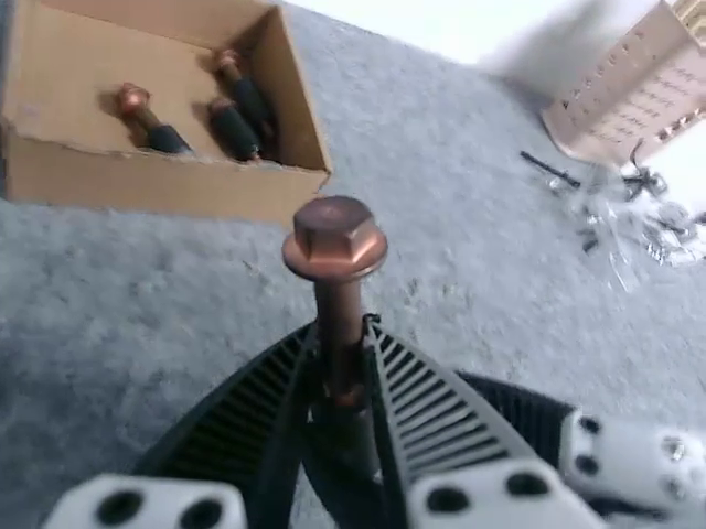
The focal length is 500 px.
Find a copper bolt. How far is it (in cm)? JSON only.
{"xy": [134, 98], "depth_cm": 27.2}
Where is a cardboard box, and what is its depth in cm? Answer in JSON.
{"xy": [72, 154], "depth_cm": 20.7}
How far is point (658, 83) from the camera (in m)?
0.486
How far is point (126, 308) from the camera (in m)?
0.224
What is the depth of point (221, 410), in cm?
9.8
